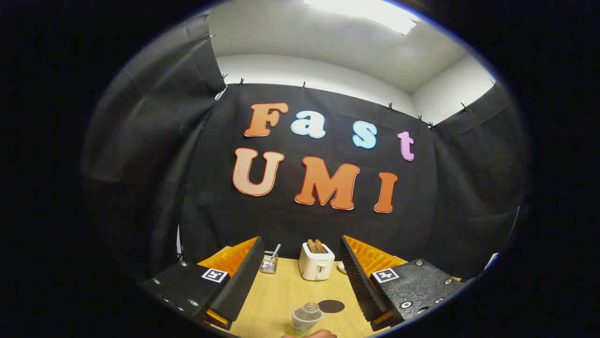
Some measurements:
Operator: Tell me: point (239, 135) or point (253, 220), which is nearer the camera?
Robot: Point (253, 220).
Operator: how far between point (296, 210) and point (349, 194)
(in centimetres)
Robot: About 31 cm.
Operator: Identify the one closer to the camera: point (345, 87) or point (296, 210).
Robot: Point (296, 210).
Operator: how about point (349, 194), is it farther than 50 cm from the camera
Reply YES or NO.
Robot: YES.
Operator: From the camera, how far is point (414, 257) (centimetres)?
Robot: About 79 cm.
